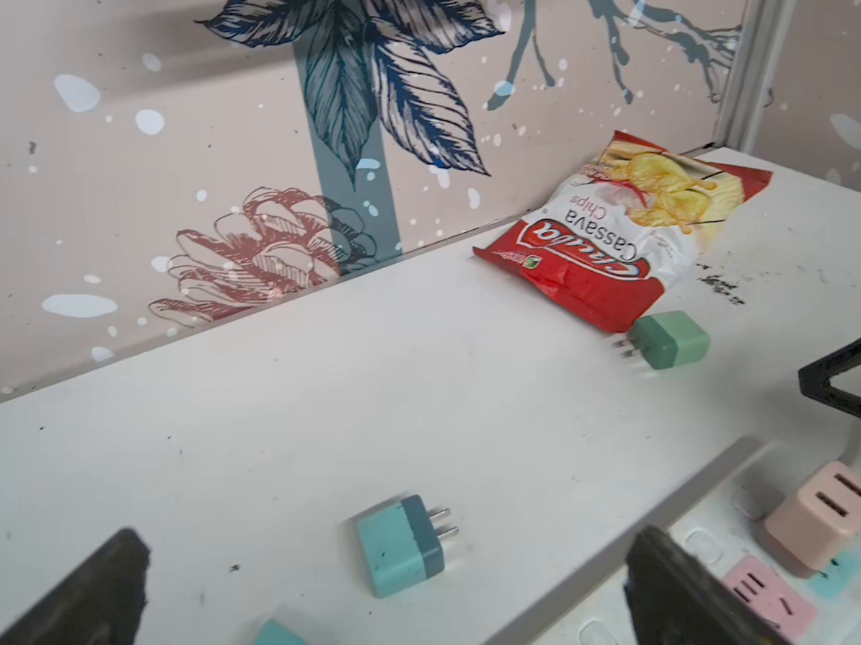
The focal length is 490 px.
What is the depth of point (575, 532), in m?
0.319
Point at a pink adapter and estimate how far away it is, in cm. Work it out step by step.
Pixel: (821, 517)
Endpoints: (784, 554), (857, 476)
Span in pixels = sqrt((857 - 784)^2 + (554 - 476)^2) = 107 px
True span ≈ 5.2 cm
Depth = focal length * true span / span in pixels = 490 * 5.2 / 107 = 23.8 cm
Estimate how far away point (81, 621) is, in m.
0.075
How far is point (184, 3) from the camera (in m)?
0.440
